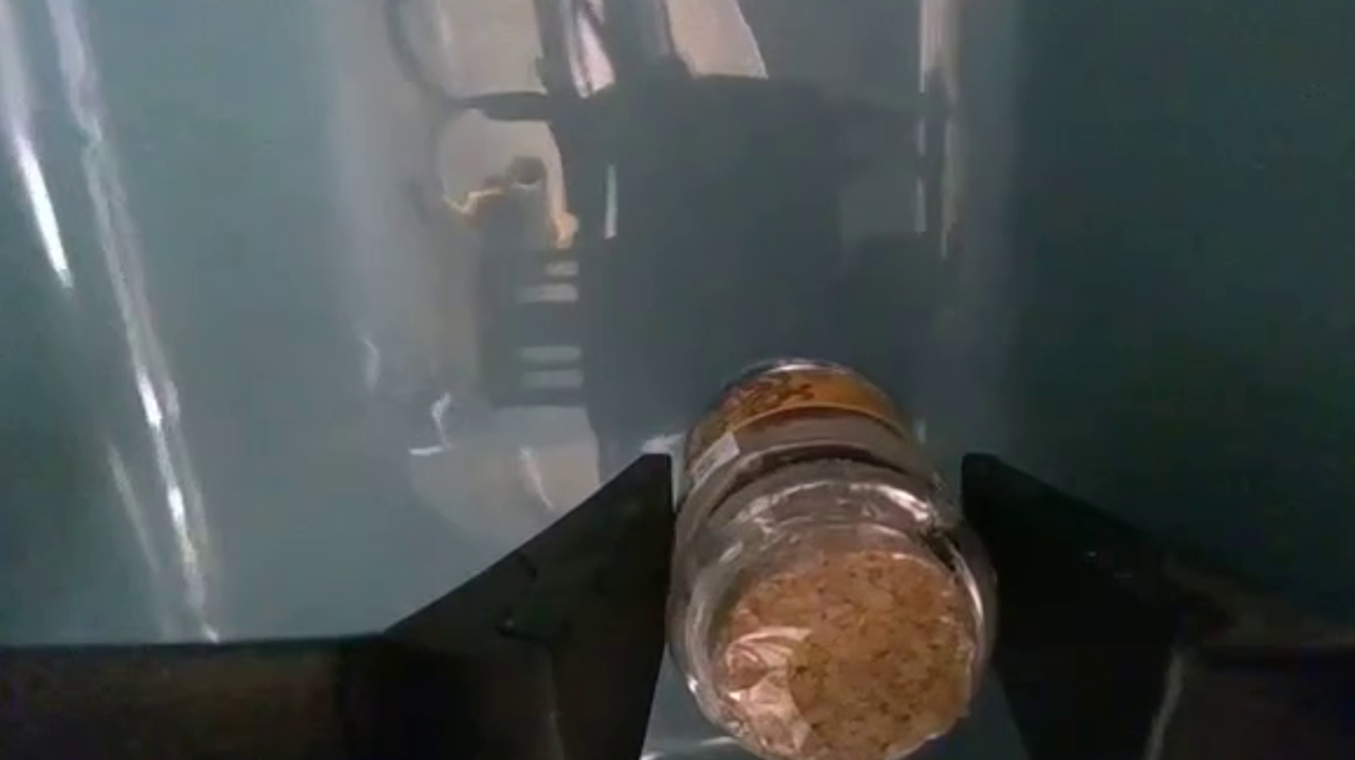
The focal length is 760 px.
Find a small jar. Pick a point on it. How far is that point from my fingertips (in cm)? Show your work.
Where the fingertips would meet: at (825, 483), depth ~ 10.9 cm
Small jar: at (829, 613), depth ~ 7.9 cm
Forward = object depth - fingertip depth = 7.9 - 10.9 = -3.0 cm
Right of the fingertips ~ -0.2 cm
Down from the fingertips ~ 0.9 cm
Straight-line distance = sqrt(forward**2 + right**2 + down**2) = sqrt((-3.0)**2 + (-0.2)**2 + 0.9**2) = 3.1 cm
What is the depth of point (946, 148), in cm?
12.4
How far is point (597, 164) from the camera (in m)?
0.12
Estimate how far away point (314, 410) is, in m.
0.13
